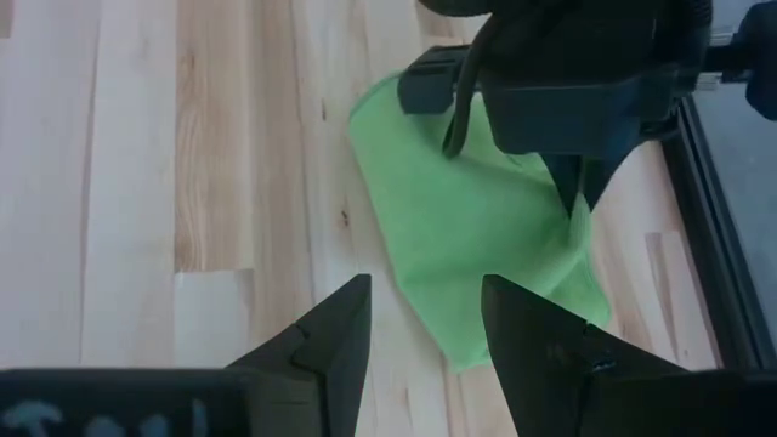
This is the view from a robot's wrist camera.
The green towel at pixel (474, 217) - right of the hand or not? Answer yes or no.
yes

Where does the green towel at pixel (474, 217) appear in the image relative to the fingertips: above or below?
above

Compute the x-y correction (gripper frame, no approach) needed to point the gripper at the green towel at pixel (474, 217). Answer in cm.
right: 3.9, down: 2.6

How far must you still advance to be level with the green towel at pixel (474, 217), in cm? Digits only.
12.7

